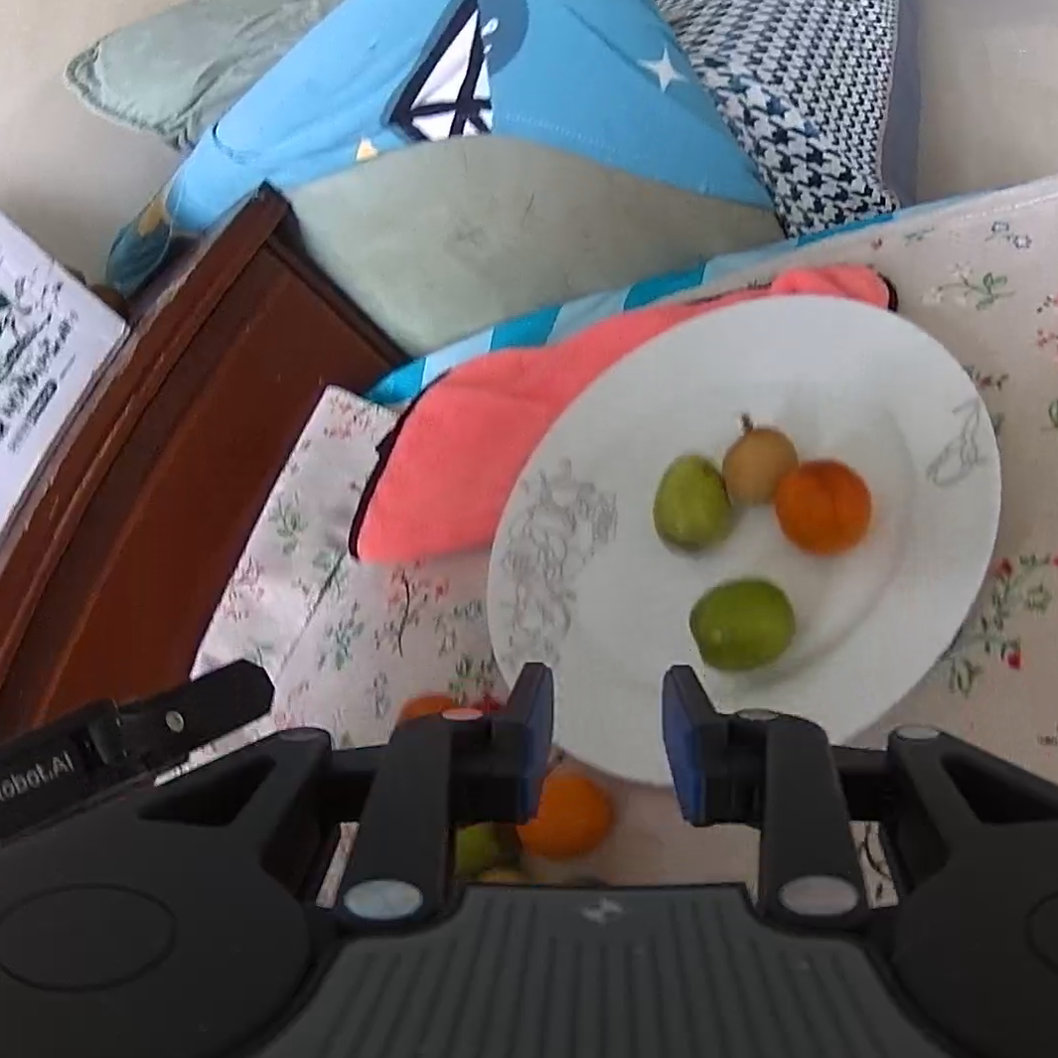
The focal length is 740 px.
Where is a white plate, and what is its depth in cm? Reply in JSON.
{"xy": [590, 595], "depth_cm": 29.2}
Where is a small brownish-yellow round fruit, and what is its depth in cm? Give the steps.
Position in the image: (761, 456)
Edge pixels: (740, 504), (776, 428)
Size in the image = sqrt((776 - 740)^2 + (504 - 428)^2) = 84 px
Real size: about 3.0 cm
Distance = focal length * real size / size in the image = 740 * 3.0 / 84 = 26.4 cm
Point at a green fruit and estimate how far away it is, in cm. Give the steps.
Position in the image: (745, 622)
Edge pixels: (695, 641), (792, 609)
Size in the image = sqrt((792 - 695)^2 + (641 - 609)^2) = 102 px
Real size: about 3.1 cm
Distance = focal length * real size / size in the image = 740 * 3.1 / 102 = 22.5 cm
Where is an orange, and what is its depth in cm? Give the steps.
Position in the image: (822, 501)
Edge pixels: (802, 464), (845, 549)
Size in the image = sqrt((845 - 802)^2 + (549 - 464)^2) = 95 px
Real size: about 3.1 cm
Distance = focal length * real size / size in the image = 740 * 3.1 / 95 = 24.1 cm
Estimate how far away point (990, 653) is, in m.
0.198
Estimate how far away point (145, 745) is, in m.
0.150
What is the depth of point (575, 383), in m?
0.358
